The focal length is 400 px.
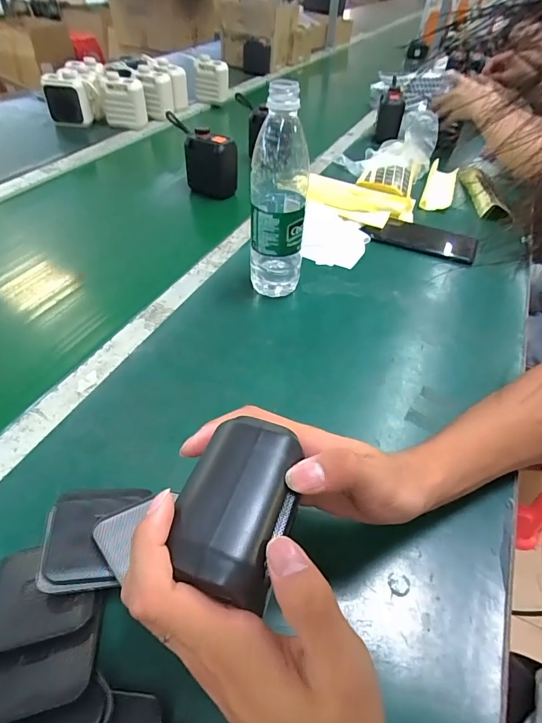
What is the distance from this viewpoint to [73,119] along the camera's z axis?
0.918 meters

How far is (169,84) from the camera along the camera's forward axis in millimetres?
977

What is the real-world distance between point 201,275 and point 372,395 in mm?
289

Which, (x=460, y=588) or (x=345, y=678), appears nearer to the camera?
(x=345, y=678)

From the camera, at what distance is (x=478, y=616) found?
0.271 metres

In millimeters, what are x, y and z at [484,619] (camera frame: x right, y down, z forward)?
(146, 177, 270)

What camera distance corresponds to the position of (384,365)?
0.448 meters

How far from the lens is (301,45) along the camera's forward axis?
56.71 inches

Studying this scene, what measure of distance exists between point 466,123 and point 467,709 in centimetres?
99.4

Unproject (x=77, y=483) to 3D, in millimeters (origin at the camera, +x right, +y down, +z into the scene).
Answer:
(-164, 104, 334)

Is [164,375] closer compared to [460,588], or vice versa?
[460,588]

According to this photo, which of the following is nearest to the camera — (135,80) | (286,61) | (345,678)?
(345,678)

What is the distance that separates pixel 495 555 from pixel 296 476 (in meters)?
0.211

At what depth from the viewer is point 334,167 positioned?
819 millimetres

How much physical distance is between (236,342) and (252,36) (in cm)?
130.0

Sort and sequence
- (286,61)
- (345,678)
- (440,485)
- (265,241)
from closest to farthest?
(345,678)
(440,485)
(265,241)
(286,61)

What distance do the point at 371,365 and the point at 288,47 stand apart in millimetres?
1451

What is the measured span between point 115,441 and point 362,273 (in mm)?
391

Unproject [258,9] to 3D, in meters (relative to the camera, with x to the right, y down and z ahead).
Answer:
(-0.038, -1.020, 1.204)

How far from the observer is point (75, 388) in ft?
1.335

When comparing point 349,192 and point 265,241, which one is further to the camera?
point 349,192

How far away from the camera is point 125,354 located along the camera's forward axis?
0.441 meters

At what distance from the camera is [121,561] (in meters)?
0.274
